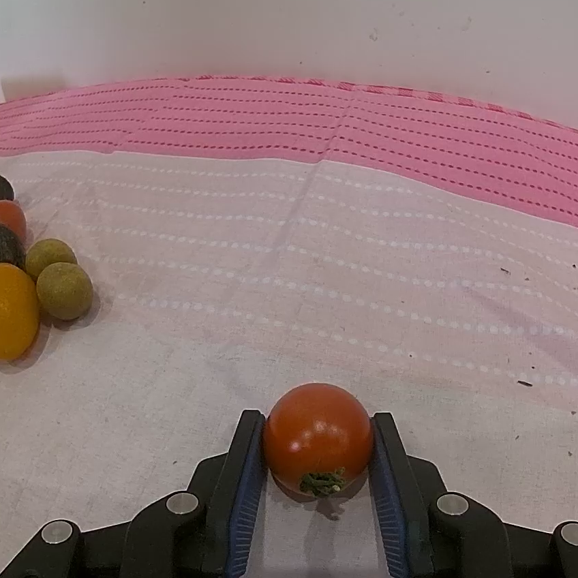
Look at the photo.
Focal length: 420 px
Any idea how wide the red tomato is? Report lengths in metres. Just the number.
0.029
